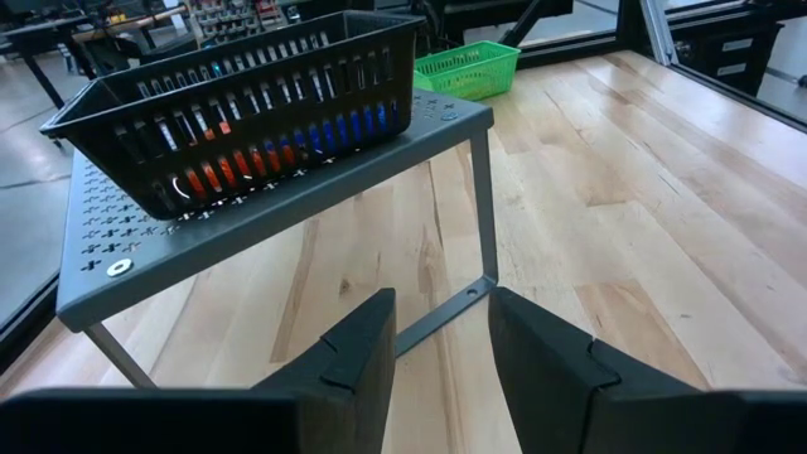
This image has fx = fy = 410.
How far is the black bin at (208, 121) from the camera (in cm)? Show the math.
Actual size ≈ 13.2 cm
Opposite edges: (92, 160), (413, 70)
Size in the image = sqrt((413 - 92)^2 + (160 - 70)^2) = 333 px
Distance = focal length * actual size / size in the image = 410 * 13.2 / 333 = 16.3 cm
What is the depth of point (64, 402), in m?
0.035
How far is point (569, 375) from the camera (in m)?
0.065
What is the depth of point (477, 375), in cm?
24.2
